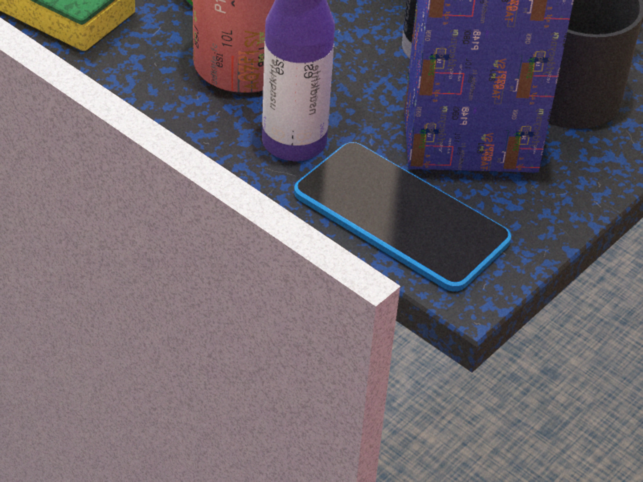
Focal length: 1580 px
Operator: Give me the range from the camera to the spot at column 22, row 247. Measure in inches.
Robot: 43.0 in
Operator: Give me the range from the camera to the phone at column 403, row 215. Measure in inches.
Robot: 42.5 in
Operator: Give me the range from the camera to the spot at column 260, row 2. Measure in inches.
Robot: 43.6 in
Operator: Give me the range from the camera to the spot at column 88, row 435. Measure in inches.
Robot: 46.6 in
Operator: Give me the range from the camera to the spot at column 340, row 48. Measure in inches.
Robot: 47.9 in
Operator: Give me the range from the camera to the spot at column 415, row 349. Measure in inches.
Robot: 87.8 in
